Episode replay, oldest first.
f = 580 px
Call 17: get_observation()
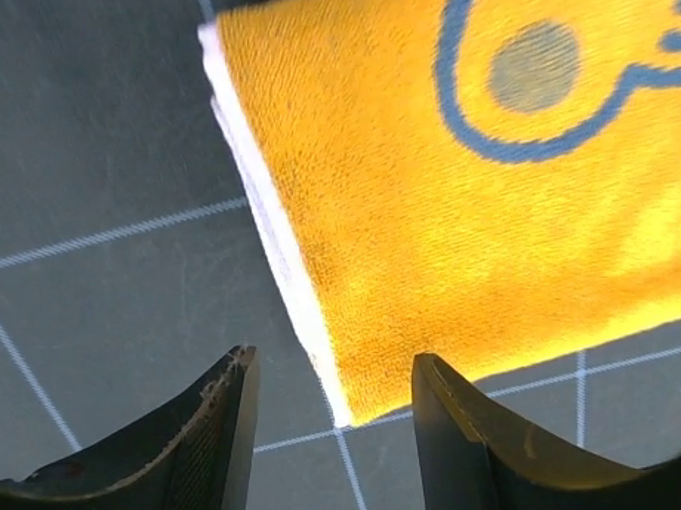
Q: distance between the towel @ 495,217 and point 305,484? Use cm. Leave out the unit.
14.9
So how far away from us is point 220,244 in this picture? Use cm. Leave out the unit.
19.6
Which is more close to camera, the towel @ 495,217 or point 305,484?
towel @ 495,217
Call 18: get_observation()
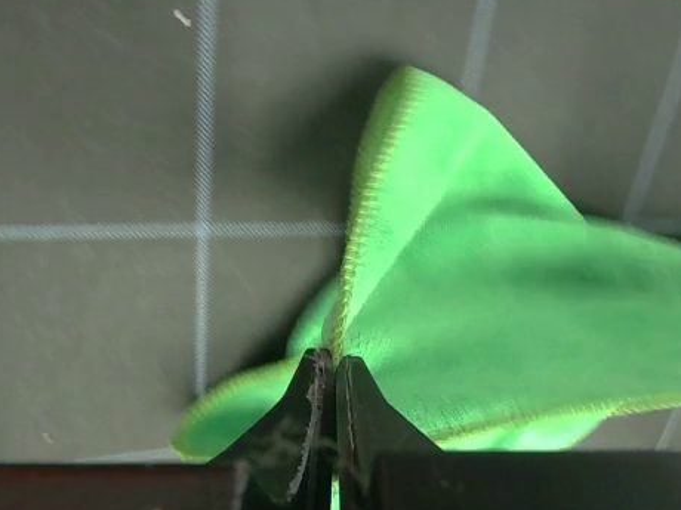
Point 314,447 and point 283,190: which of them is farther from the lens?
point 283,190
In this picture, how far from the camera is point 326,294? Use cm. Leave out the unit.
25.4
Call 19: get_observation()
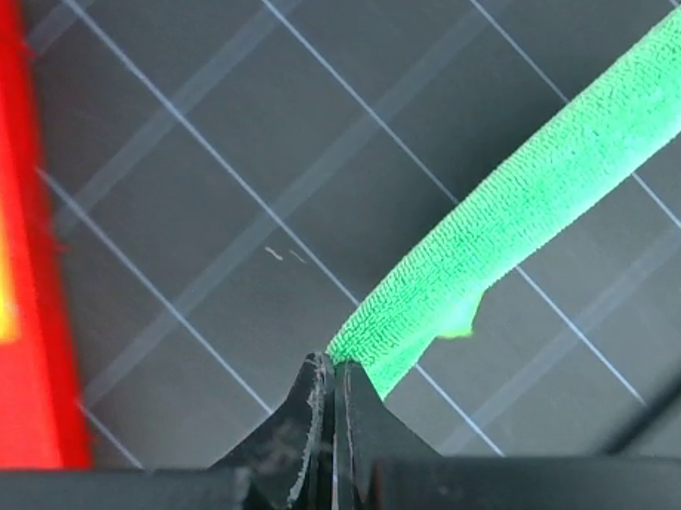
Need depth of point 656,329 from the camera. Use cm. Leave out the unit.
42.7
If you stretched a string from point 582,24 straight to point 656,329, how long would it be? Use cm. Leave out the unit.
23.1
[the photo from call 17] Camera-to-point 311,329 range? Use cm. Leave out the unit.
18.8
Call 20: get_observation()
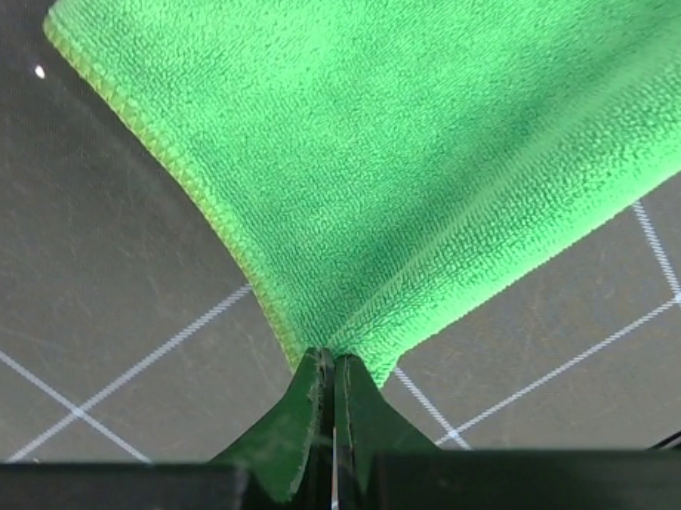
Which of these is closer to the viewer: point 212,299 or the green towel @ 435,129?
green towel @ 435,129
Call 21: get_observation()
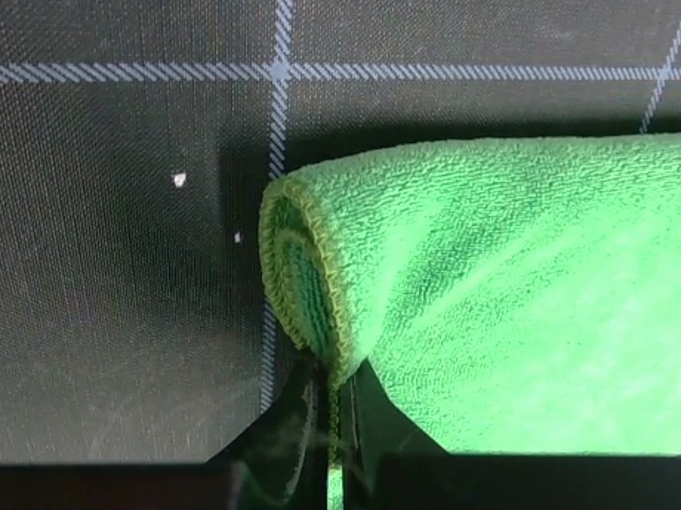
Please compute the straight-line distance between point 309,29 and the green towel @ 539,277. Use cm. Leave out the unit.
8.2
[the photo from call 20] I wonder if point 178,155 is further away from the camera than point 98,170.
No
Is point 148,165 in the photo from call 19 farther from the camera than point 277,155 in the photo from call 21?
Yes
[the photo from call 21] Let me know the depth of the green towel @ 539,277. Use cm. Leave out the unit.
14.7
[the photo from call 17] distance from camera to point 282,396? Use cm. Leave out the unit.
22.8
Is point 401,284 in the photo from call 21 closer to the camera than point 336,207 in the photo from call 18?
Yes
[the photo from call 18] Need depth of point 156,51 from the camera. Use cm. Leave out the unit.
19.7
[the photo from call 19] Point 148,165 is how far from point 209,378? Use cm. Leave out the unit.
16.6
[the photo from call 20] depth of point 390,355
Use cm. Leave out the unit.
14.5
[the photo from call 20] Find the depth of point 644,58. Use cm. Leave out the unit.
14.5
